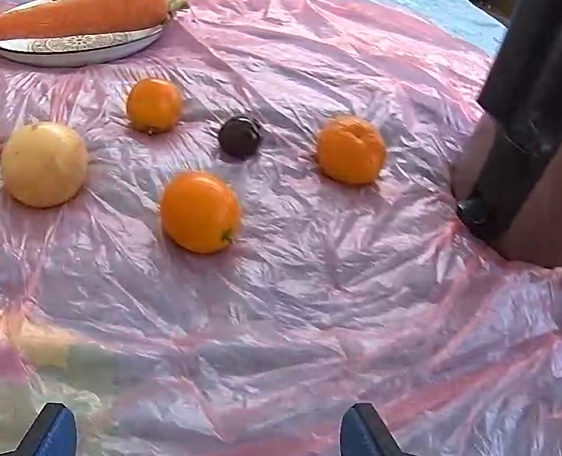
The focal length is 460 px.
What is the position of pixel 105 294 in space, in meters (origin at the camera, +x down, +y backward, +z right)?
(0.029, -0.192, -0.078)

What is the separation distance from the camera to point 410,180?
296 mm

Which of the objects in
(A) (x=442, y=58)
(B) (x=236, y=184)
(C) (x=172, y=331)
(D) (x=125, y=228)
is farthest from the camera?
(A) (x=442, y=58)

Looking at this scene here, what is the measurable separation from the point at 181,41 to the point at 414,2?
1.968 feet

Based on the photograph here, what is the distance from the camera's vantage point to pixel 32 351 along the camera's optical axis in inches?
6.42

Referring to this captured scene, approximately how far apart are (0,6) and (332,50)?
38.8 cm

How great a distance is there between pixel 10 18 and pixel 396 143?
13.93 inches

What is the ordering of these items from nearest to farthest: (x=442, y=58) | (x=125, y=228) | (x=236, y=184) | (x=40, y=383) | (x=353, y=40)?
1. (x=40, y=383)
2. (x=125, y=228)
3. (x=236, y=184)
4. (x=353, y=40)
5. (x=442, y=58)

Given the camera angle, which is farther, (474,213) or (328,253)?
(474,213)

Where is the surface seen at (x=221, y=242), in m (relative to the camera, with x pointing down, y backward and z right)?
(0.007, -0.223, -0.029)

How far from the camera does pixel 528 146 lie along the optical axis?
0.22m

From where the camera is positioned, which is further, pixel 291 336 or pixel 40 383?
pixel 291 336

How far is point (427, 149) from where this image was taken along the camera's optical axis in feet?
1.07

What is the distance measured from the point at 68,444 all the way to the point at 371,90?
33.5cm

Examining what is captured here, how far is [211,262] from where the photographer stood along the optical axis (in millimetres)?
222

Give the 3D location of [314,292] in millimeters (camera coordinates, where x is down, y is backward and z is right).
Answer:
(31, -217, 16)

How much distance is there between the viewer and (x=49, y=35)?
36.5 cm

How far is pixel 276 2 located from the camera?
0.52 m

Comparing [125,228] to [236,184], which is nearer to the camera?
[125,228]

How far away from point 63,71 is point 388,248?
29.4 centimetres

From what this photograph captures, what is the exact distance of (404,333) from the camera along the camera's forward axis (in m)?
0.20

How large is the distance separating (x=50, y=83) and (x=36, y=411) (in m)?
0.27

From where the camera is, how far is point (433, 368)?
192 mm
